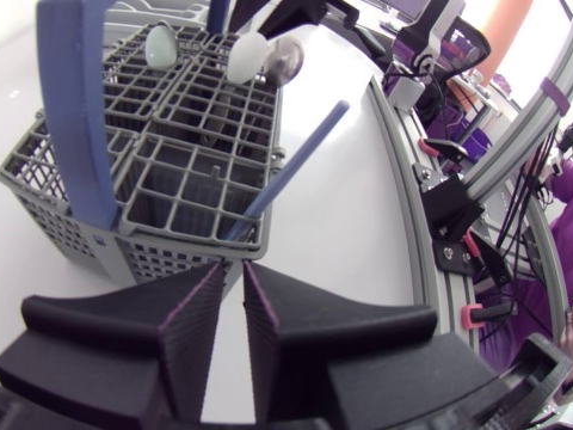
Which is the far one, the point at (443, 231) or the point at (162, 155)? point at (443, 231)
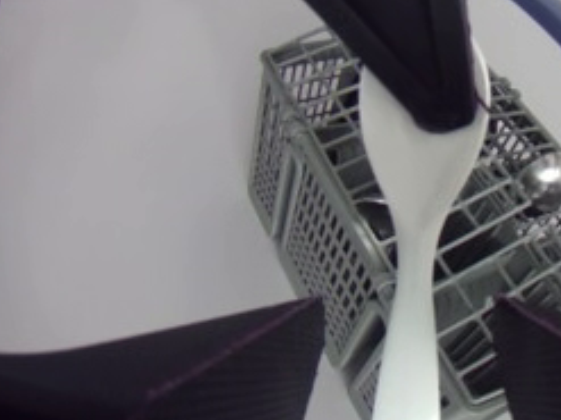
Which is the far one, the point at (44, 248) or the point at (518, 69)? point at (518, 69)
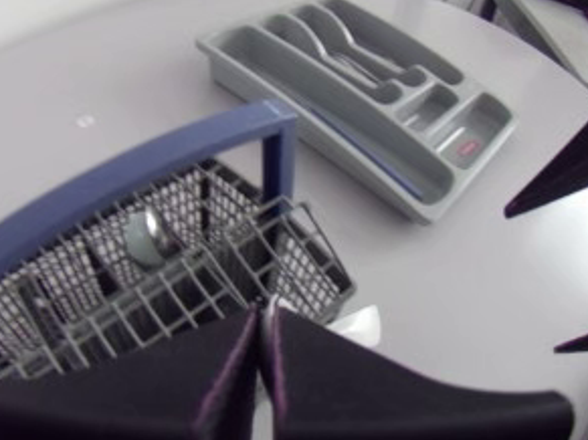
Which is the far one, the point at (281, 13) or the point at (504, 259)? point at (281, 13)
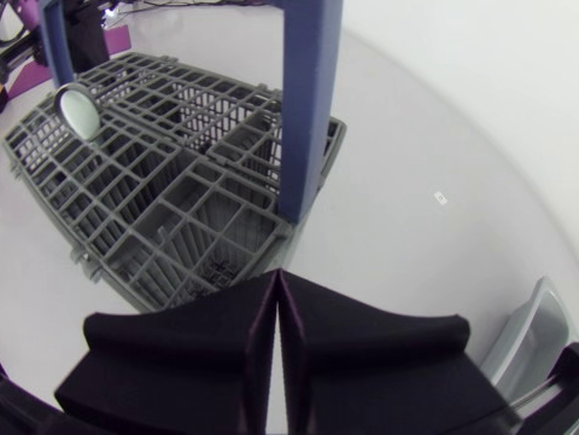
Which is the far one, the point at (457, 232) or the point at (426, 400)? point at (457, 232)
